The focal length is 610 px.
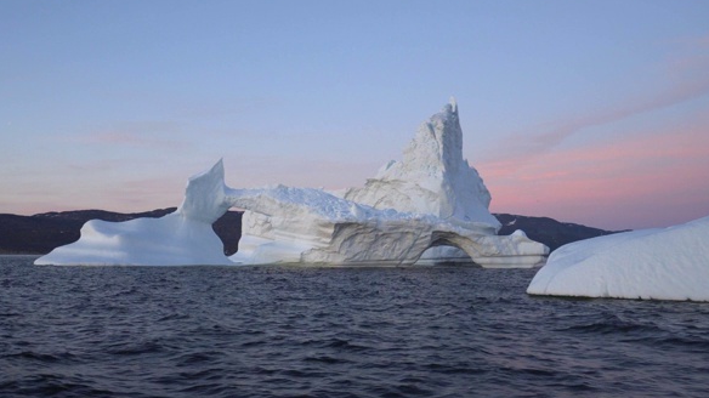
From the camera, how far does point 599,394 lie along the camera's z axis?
6.00m

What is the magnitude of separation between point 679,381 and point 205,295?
538 inches

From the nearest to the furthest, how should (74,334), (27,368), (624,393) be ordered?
(624,393) → (27,368) → (74,334)

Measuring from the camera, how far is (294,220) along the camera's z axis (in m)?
35.7

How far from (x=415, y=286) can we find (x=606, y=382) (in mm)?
15297

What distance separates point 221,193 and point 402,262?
38.6ft

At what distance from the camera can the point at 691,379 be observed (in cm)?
670

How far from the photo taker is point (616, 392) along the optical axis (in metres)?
6.09

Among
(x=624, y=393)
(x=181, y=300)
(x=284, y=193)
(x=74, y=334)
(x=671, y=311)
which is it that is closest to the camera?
(x=624, y=393)

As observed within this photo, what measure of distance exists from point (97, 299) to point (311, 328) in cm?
839

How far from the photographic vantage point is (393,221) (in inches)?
1328

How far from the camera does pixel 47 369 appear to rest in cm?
721

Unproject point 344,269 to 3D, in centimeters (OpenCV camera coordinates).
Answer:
(-60, 409, 3535)

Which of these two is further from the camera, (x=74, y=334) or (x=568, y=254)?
(x=568, y=254)

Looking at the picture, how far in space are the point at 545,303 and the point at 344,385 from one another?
9225 mm

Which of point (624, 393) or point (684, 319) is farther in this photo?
point (684, 319)

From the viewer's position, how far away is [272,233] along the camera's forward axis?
141 ft

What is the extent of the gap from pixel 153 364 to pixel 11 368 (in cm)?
163

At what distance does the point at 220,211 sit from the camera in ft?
126

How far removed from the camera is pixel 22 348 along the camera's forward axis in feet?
28.1

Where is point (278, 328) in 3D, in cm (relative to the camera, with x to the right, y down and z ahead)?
(-136, 231, 1095)

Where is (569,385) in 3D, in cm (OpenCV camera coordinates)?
(223, 193, 640)
